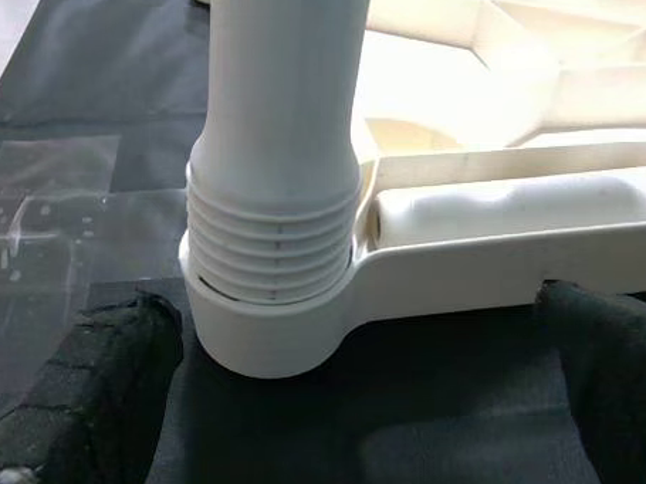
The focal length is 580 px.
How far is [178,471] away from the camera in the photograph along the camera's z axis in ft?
0.46

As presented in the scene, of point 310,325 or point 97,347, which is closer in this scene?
point 97,347

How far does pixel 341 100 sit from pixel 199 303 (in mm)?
64

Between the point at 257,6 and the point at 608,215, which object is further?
the point at 608,215

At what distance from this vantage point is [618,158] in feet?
0.65

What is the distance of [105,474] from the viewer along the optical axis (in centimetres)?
6.8

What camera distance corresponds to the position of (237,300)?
0.14 m

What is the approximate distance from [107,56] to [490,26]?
0.686 ft

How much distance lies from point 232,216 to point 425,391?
3.04 inches

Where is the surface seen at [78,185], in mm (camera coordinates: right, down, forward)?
(-96, -22, 227)

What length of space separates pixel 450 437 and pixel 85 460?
0.11 m

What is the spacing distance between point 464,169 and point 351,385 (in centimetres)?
8.0

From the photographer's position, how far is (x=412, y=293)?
16.4 cm

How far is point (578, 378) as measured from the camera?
0.290 ft

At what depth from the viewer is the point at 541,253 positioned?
0.16 meters

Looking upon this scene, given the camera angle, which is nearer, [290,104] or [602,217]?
[290,104]

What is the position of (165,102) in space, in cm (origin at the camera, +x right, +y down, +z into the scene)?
(-7.7, -6.8, 28.3)

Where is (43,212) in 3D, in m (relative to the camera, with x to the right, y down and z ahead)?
(-0.104, -0.011, 0.214)

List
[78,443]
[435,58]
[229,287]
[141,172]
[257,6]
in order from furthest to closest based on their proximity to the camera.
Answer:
[435,58], [141,172], [229,287], [257,6], [78,443]

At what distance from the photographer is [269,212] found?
0.13m

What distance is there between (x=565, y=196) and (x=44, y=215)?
18.1 centimetres

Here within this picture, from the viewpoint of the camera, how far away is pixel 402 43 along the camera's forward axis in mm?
325

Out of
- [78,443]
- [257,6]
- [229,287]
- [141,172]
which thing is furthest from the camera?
[141,172]
